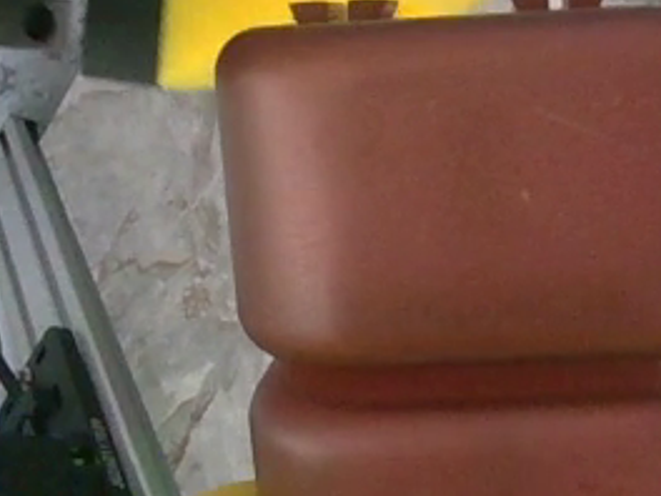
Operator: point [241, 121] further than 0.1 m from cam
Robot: No
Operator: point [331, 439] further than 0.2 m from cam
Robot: No
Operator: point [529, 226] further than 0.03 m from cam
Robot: Yes
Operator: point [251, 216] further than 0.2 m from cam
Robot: No
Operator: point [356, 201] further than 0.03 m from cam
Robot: Yes
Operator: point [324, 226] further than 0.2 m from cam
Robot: No
